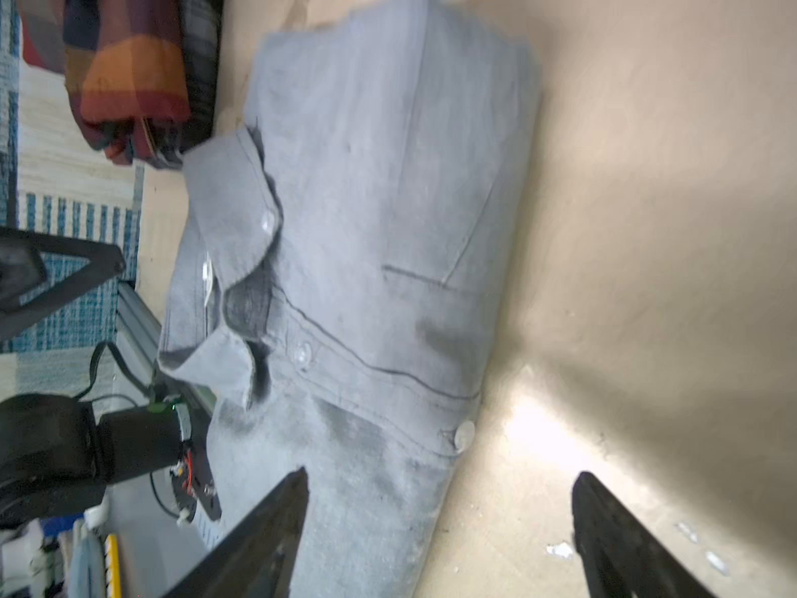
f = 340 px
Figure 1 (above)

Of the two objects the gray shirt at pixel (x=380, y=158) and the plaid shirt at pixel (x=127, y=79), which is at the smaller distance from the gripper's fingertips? gray shirt
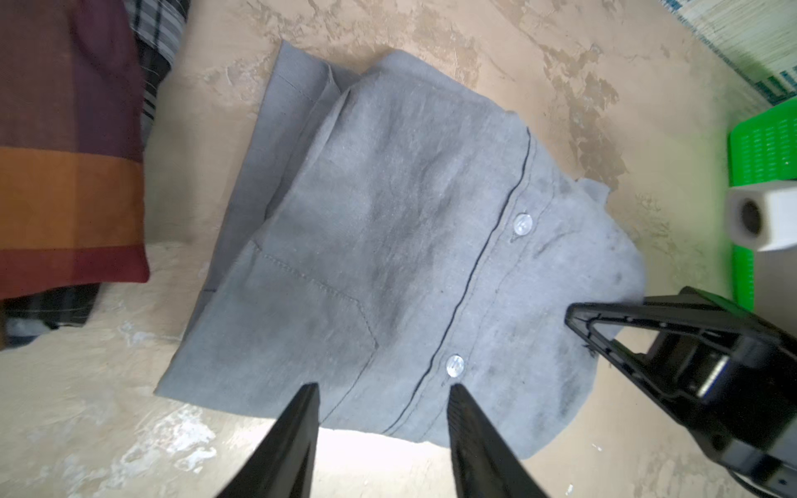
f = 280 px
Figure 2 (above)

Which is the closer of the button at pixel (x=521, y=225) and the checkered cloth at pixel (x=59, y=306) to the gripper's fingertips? button
